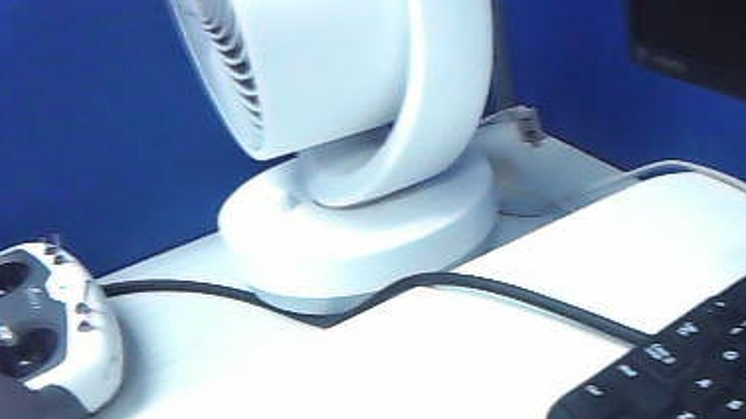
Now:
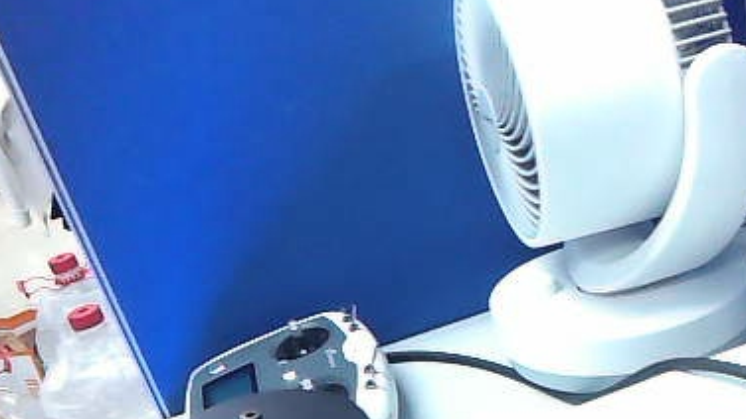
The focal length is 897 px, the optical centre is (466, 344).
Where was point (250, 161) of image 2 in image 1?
out of view
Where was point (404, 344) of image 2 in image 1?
[124, 274]
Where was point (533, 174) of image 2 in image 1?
[248, 79]
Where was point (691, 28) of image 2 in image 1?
out of view
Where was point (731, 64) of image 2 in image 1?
out of view
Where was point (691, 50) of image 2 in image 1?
out of view
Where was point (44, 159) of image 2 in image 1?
out of view
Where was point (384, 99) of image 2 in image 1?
out of view
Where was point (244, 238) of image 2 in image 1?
out of view
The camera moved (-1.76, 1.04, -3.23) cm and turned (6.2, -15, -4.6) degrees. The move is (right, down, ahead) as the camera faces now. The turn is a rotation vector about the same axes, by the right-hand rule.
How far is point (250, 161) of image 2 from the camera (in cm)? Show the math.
In image 1: out of view, so can't triangulate
Estimated depth ≈ 71.0 cm
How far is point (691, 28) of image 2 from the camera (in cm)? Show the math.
In image 1: out of view, so can't triangulate
Estimated depth ≈ 55.5 cm
